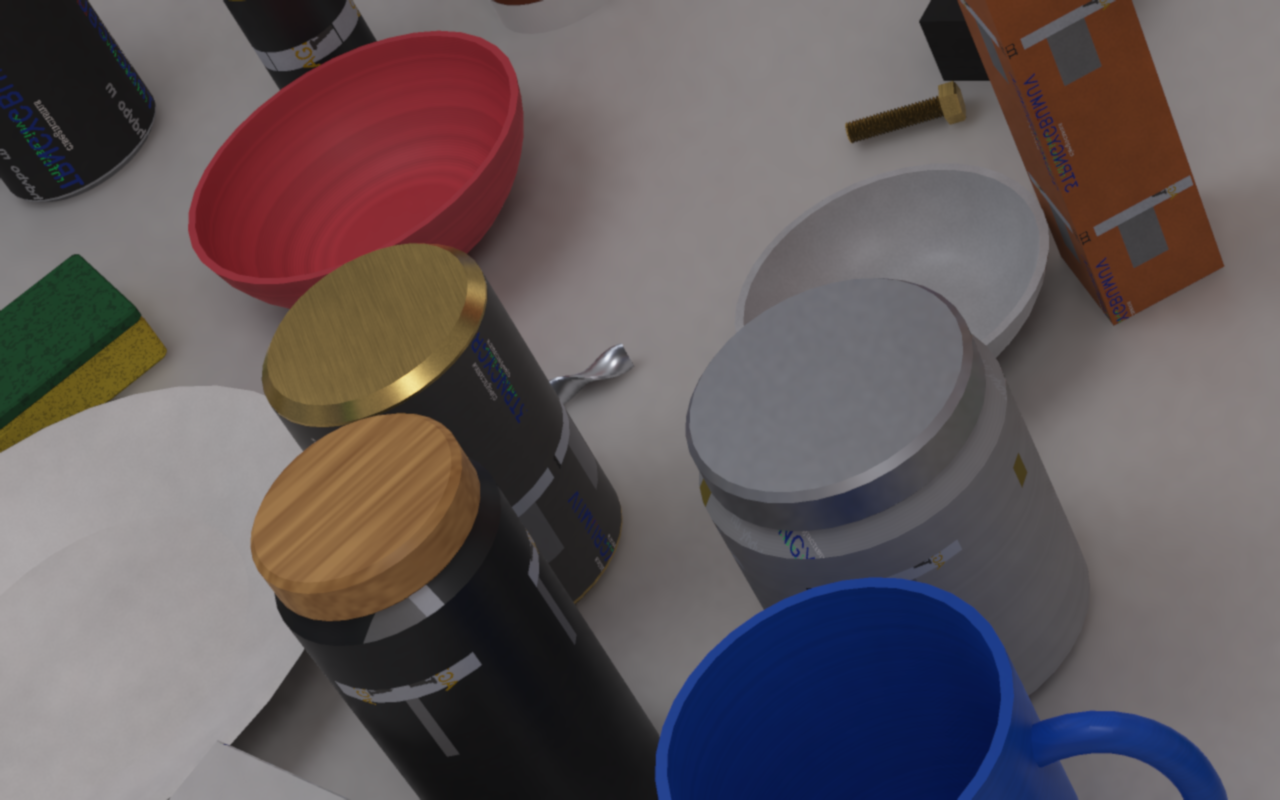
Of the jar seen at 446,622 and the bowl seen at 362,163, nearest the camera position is the jar.
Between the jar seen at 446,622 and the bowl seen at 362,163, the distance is 15.3 inches.
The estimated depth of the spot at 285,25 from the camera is 39.9 inches.
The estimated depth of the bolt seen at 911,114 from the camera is 35.4 inches.
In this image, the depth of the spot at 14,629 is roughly 35.7 inches.
